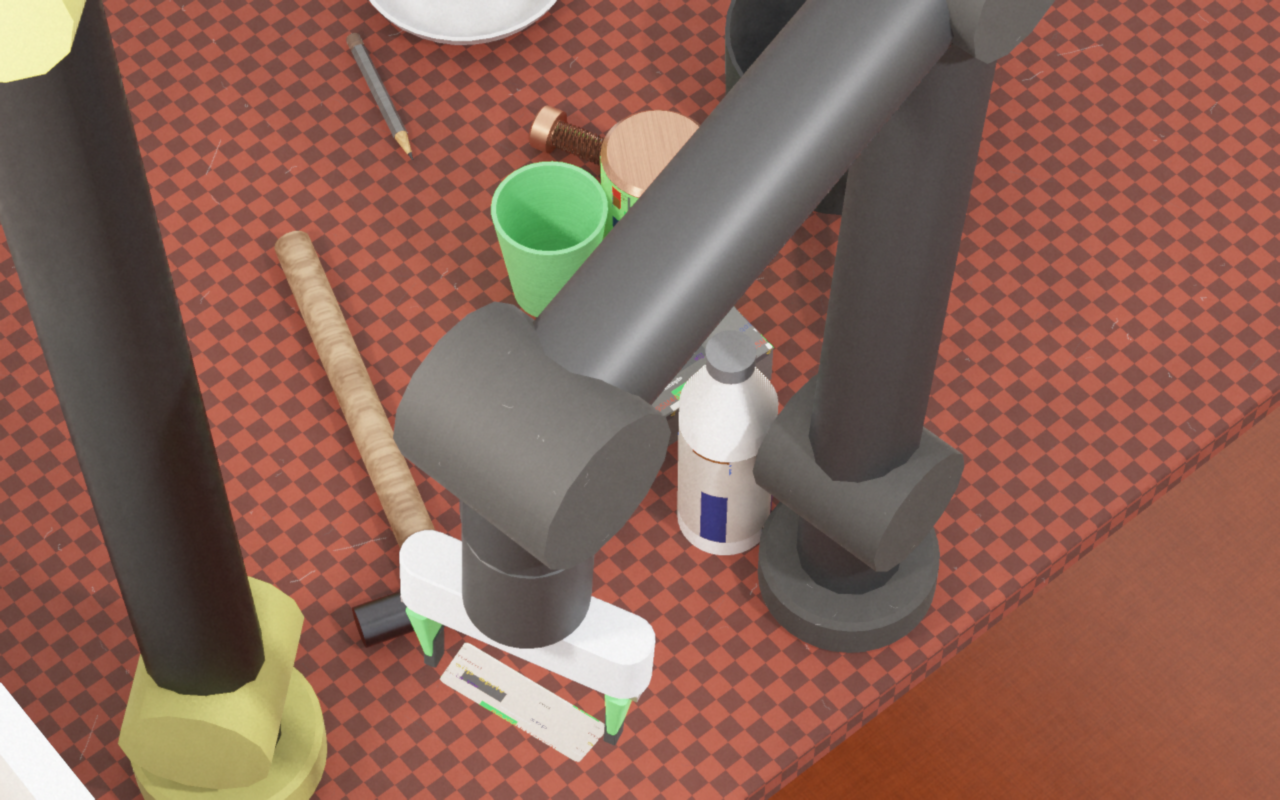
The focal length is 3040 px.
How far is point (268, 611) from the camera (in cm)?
175.1
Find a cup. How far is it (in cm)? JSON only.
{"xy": [547, 224], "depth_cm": 202.3}
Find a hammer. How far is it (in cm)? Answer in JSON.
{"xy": [360, 420], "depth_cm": 194.9}
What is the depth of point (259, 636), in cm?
171.8
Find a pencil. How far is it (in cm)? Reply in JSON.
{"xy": [379, 91], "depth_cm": 211.7}
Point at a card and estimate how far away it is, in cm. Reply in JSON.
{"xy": [522, 702], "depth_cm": 158.8}
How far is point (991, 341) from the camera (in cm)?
201.2
